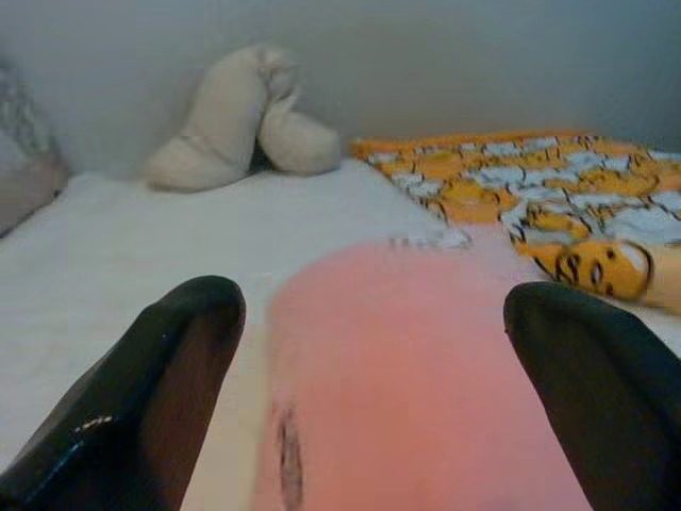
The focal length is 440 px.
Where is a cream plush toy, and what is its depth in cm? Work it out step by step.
Pixel: (247, 96)
Edges: (227, 58), (244, 177)
Apparent span = sqrt((244 - 227)**2 + (177 - 58)**2) = 120 px
Real span ~ 27.5 cm
Distance = focal length * real span / apparent span = 440 * 27.5 / 120 = 100.8 cm
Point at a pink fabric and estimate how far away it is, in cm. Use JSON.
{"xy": [408, 409], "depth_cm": 20.9}
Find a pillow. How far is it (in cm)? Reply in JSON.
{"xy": [32, 165], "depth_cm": 96.5}
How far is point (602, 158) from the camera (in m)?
1.081
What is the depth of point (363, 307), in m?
0.281
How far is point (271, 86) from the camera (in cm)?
102.8
